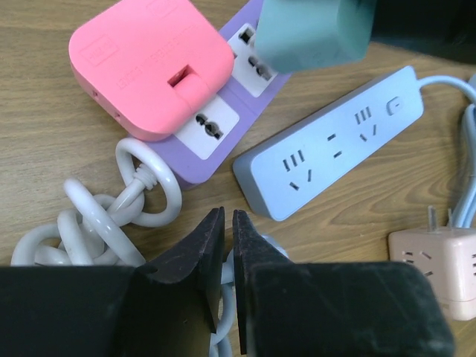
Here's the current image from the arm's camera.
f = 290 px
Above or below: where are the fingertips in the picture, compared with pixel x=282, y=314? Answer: Above
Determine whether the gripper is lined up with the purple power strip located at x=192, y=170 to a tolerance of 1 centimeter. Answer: No
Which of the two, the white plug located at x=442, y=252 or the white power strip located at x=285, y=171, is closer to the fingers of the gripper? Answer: white power strip
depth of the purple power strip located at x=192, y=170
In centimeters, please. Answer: 14.3
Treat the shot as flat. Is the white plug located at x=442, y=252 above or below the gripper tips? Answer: Below
